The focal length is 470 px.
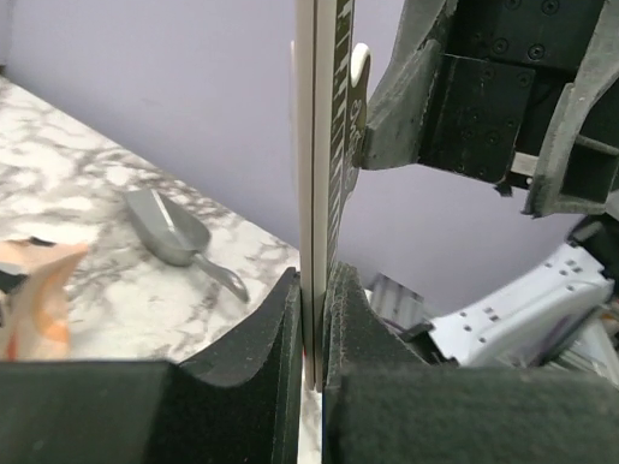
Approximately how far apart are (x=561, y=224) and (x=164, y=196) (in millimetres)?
592

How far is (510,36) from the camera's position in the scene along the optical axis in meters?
0.18

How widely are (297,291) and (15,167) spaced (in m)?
0.66

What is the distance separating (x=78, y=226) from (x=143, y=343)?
192 mm

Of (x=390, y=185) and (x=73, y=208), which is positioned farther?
(x=390, y=185)

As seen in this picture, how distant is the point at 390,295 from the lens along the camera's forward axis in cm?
79.6

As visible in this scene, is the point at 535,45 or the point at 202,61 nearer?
the point at 535,45

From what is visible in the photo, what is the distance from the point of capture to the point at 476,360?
46.6 cm

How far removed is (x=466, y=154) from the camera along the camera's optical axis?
0.654 ft

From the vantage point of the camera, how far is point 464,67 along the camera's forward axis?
0.19 m

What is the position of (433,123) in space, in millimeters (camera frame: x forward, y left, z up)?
(199, -54, 47)

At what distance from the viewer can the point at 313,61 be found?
0.282 feet

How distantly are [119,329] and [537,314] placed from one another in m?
0.44

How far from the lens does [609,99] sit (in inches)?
6.39

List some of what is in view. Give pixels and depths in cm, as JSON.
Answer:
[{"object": "grey scoop", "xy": [170, 231], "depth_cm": 68.0}]

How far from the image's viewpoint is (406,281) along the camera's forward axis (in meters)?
0.82

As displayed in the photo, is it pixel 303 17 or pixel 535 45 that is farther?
pixel 535 45

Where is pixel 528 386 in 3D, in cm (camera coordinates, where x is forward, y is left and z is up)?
(3.1, -1.5, -1.1)
